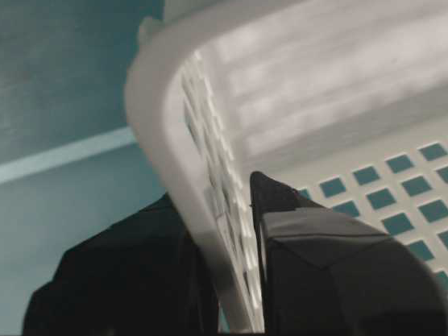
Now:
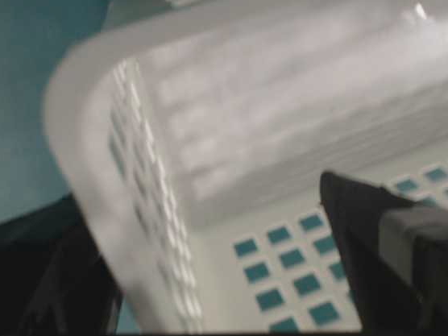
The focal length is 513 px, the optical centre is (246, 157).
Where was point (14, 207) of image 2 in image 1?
[75, 94]
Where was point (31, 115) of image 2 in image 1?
[88, 29]
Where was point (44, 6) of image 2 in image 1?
out of view
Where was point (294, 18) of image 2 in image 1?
out of view
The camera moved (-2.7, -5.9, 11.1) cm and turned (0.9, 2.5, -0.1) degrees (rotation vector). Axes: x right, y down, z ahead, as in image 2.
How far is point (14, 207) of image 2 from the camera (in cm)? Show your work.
Match in image 1: (75, 94)
Lens distortion: small
Corrected for the turn = (75, 94) rotated by (-0.9, -2.5, 0.1) degrees = (50, 101)
Disparity in y = 101 - 207 = -106 px
Pixels from centre = 101 - 157 = -56 px
Depth = (focal length * move down - pixels from centre * move ahead) / disparity = (513 * (-5.9) - (-56) * 11.1) / (-106) = (-3026.7 - (-621.6)) / (-106) = -2405.1 / (-106) = 22.7 cm
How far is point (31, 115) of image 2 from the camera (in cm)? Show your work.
Match in image 1: (88, 29)
Lens distortion: small
Corrected for the turn = (88, 29) rotated by (-0.9, -2.5, 0.1) degrees = (64, 35)
Disparity in y = 35 - 115 = -80 px
Pixels from centre = 35 - 157 = -122 px
Depth = (focal length * move down - pixels from centre * move ahead) / disparity = (513 * (-5.9) - (-122) * 11.1) / (-80) = (-3026.7 - (-1354.2)) / (-80) = -1672.5 / (-80) = 20.9 cm
